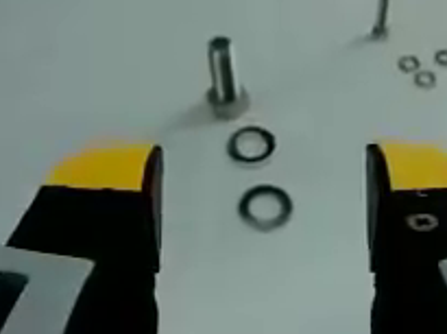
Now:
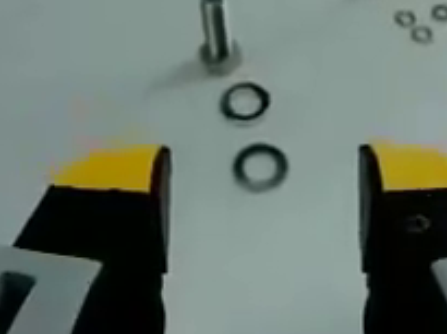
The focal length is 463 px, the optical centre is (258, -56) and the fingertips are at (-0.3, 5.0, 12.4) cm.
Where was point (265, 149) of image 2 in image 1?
[271, 190]
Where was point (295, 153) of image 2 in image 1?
[299, 195]
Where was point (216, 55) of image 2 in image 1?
[223, 99]
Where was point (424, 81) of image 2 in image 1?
[426, 124]
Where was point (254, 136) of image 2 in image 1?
[259, 178]
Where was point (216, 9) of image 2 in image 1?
[224, 56]
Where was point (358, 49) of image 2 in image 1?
[362, 94]
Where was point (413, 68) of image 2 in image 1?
[415, 112]
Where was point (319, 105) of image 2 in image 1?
[324, 147]
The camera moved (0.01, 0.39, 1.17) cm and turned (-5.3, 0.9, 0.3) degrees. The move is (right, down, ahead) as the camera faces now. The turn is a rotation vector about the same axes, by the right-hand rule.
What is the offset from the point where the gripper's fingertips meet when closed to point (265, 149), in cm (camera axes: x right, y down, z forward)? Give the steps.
Same point in image 1: (271, 190)
Lens distortion: too large to triangulate
Depth: about 28.2 cm
Right of the camera: about 0.4 cm
Down from the camera: about 13.4 cm
From the fingertips = (right, down, depth) - fingertips = (0.4, 13.4, 28.2) - (-0.3, 5.0, 12.4) = (0.7, 8.4, 15.8) cm
Between the fingers? no
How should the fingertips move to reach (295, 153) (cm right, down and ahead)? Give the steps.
Same point in image 1: (299, 195)
Lens distortion: too large to triangulate
Depth: about 27.9 cm
Right of the camera: about 2.4 cm
Down from the camera: about 13.6 cm
From the fingertips = (right, down, depth) - fingertips = (2.4, 13.6, 27.9) - (-0.3, 5.0, 12.4) = (2.7, 8.6, 15.5) cm
Between the fingers? no
